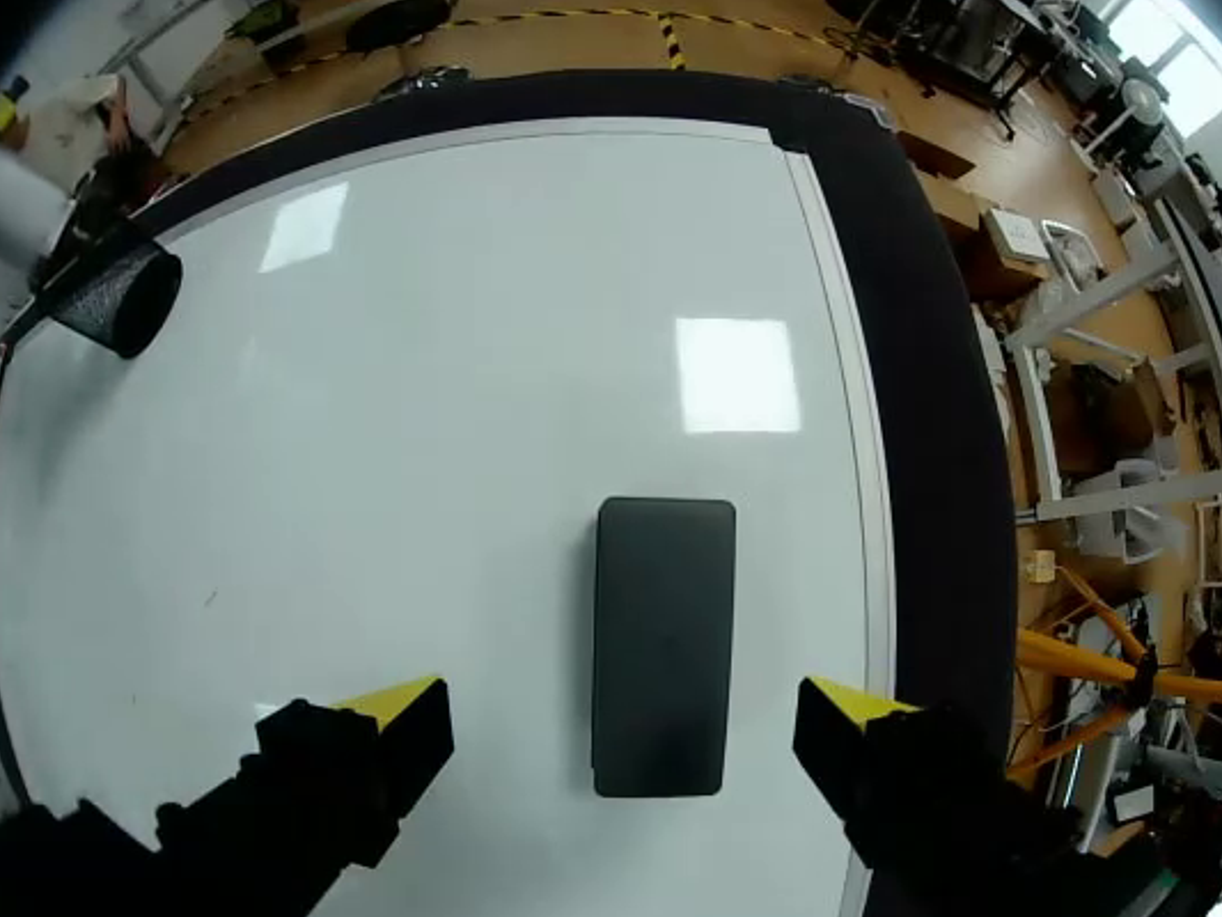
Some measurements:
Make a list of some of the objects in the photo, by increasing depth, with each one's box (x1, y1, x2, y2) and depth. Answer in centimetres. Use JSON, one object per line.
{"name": "black rectangular box", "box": [592, 497, 736, 798], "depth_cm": 15.8}
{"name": "cardboard box", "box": [915, 170, 981, 248], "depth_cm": 80.0}

